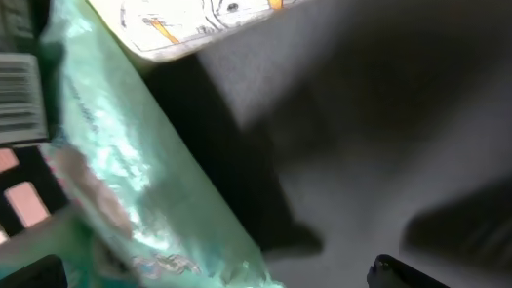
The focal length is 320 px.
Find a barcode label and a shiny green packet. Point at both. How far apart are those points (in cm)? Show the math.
Barcode label: pixel (8, 98), depth ≈ 11.0 cm
Shiny green packet: pixel (154, 200), depth ≈ 10.3 cm
Offset in the image plane ≈ 6.3 cm
Depth offset = 11.0 − 10.3 = 0.7 cm
Distance = √(offset in the image plane² + depth offset²) = √(6.3² + 0.7²) = 6.3 cm
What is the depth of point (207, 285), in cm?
11.6
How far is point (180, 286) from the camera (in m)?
0.130
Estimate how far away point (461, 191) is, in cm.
8.4
